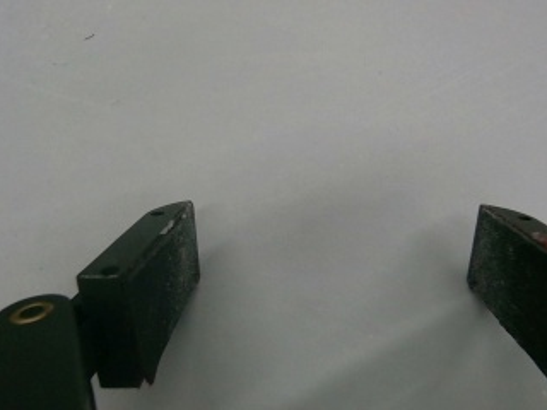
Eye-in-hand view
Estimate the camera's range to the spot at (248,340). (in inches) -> 4.0
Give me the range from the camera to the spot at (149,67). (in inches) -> 6.0
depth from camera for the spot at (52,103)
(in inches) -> 5.7
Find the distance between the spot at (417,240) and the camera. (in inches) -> 4.4
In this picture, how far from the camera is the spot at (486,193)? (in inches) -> 4.6
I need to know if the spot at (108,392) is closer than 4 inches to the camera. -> Yes.
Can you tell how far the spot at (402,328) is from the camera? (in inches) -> 3.9
